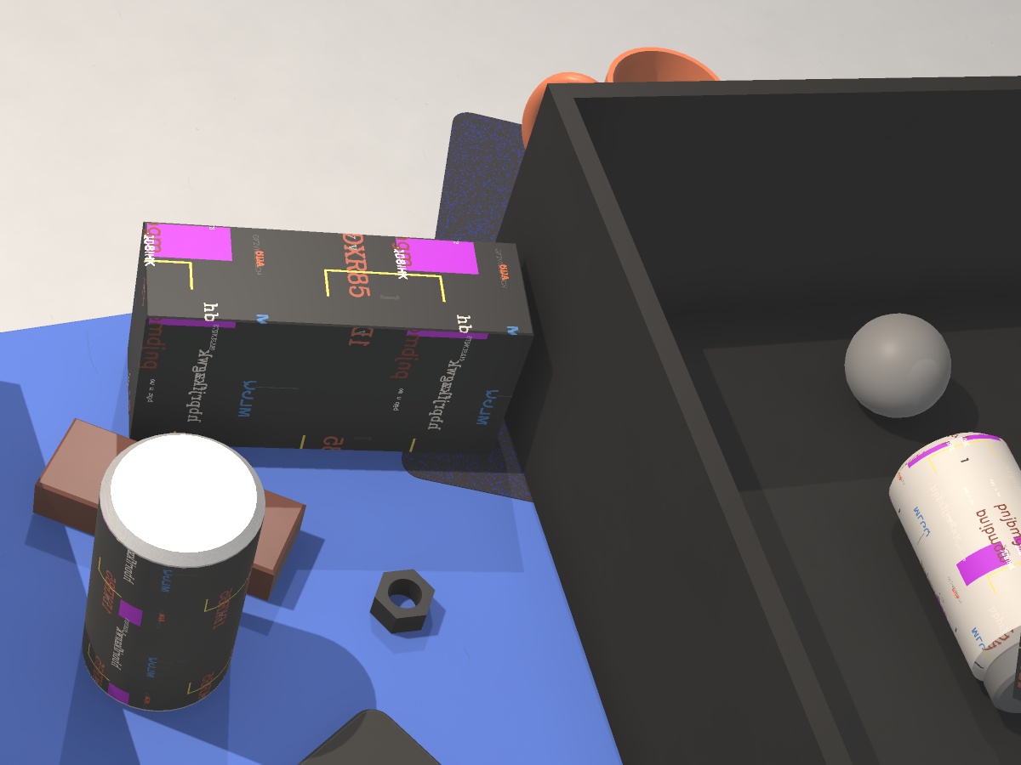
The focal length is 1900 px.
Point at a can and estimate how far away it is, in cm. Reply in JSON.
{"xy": [170, 569], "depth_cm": 74.3}
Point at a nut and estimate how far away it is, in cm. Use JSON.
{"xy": [407, 588], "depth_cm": 89.5}
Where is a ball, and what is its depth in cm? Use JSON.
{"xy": [898, 365], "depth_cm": 100.3}
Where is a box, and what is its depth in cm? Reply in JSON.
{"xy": [325, 339], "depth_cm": 87.6}
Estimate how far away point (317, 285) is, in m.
0.882
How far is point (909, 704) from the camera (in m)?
0.923
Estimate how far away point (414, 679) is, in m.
0.872
